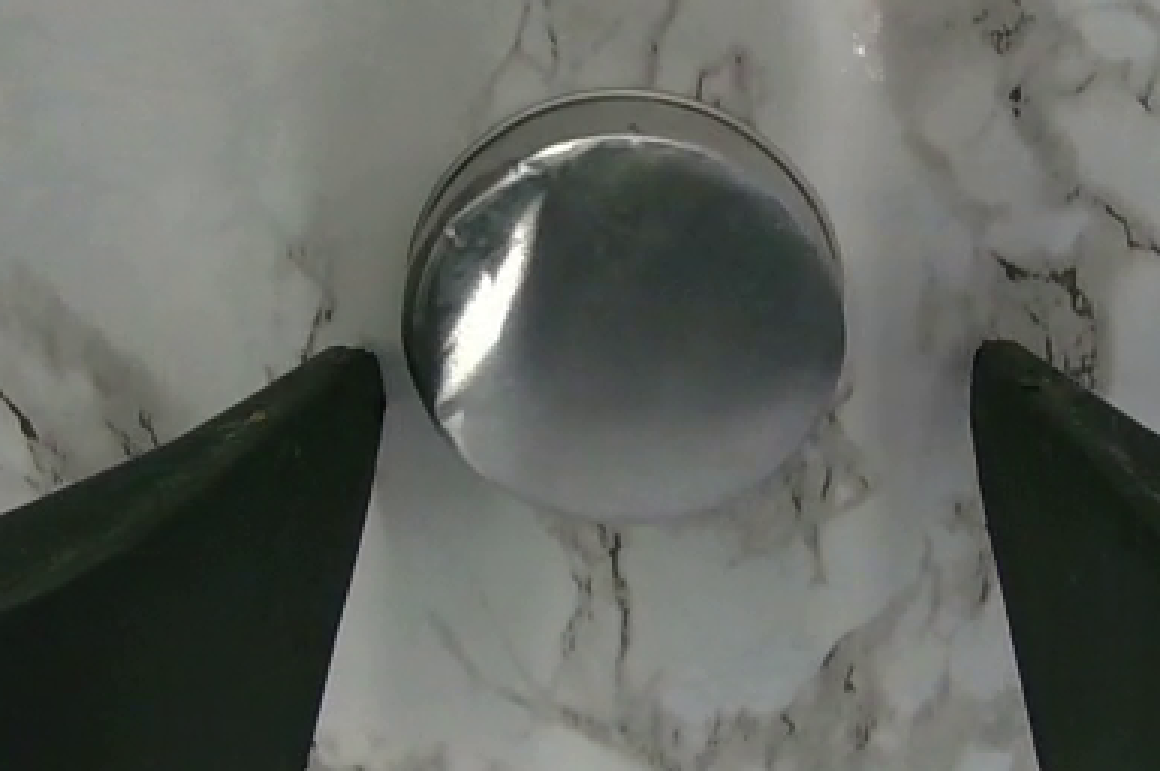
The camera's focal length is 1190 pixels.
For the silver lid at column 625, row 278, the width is 51 mm.
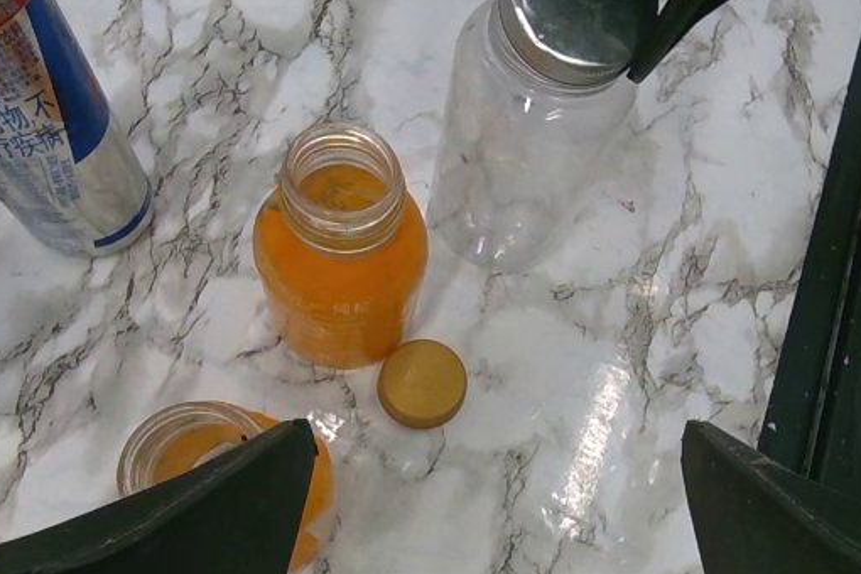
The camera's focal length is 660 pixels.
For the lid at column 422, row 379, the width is 40 mm.
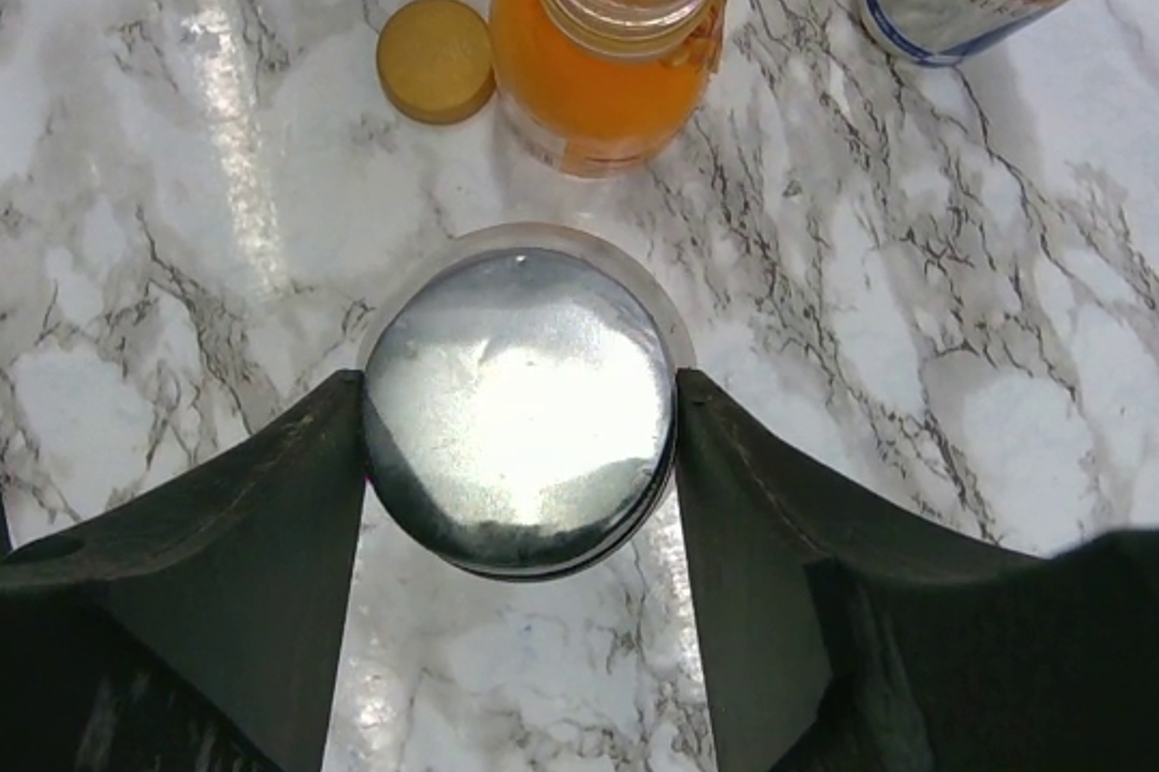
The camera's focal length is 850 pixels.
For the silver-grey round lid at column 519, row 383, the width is 48 mm.
